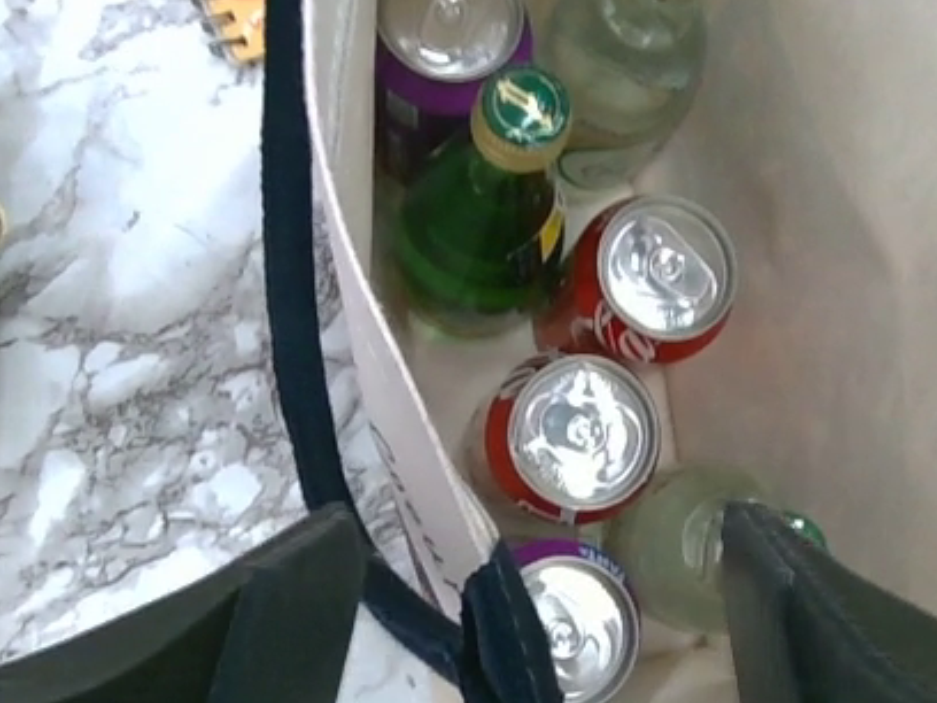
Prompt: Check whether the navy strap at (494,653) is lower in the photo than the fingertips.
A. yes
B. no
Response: A

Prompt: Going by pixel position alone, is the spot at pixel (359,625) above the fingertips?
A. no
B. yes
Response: A

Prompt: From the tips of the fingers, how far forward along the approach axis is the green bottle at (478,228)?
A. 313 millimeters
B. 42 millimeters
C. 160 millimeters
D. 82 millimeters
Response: C

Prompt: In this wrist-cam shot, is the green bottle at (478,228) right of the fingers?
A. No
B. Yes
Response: A

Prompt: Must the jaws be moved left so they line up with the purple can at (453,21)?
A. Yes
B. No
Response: A

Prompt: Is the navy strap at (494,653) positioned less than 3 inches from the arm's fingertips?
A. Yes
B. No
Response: A

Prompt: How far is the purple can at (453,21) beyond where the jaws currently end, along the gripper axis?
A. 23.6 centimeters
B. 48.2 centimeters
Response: A

